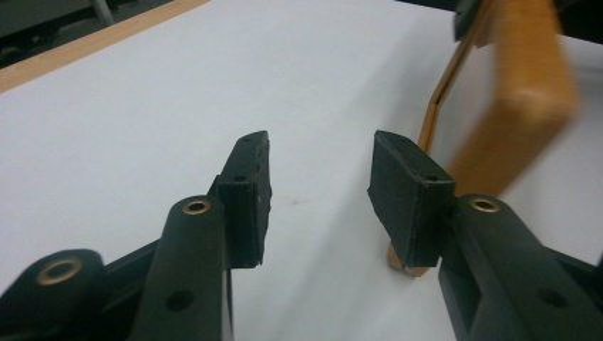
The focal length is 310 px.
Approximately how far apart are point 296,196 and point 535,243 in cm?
16.2

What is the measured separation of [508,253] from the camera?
6.0 centimetres

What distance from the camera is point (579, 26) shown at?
416mm

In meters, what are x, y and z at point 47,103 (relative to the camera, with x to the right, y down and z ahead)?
(-0.236, -0.063, 0.284)

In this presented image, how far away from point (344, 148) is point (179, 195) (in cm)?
13.1

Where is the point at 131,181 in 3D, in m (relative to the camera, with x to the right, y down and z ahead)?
(-0.123, 0.008, 0.223)

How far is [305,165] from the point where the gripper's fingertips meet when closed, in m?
0.130

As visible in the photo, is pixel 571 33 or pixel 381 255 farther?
pixel 571 33

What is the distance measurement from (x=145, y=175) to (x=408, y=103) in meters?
0.240

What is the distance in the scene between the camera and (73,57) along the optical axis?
0.349 metres

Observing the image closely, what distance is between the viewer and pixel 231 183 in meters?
0.079

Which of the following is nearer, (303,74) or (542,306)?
(542,306)

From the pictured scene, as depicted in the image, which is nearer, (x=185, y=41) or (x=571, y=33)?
(x=185, y=41)

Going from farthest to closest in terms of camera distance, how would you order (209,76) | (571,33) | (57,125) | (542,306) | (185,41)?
1. (571,33)
2. (185,41)
3. (209,76)
4. (57,125)
5. (542,306)

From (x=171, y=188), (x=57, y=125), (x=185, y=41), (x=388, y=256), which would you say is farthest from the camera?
(x=185, y=41)

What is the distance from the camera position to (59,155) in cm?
23.9

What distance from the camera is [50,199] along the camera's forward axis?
8.27 inches

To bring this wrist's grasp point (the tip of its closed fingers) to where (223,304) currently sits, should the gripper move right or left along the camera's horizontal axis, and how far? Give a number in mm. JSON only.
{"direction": "left", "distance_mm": 18}

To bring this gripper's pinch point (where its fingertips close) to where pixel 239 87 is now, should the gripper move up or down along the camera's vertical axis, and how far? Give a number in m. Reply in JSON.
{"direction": "up", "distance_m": 0.079}

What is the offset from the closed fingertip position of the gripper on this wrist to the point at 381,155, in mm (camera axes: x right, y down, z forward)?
(23, -1, -2)

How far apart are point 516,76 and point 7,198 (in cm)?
29.6

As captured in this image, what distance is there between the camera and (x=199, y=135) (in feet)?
0.845

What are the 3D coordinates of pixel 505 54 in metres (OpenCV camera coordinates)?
(0.072, -0.041, 0.108)

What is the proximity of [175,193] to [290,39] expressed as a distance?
0.258 meters

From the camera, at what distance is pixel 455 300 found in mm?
72

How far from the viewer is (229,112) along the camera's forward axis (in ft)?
0.917

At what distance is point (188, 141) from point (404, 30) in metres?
0.328
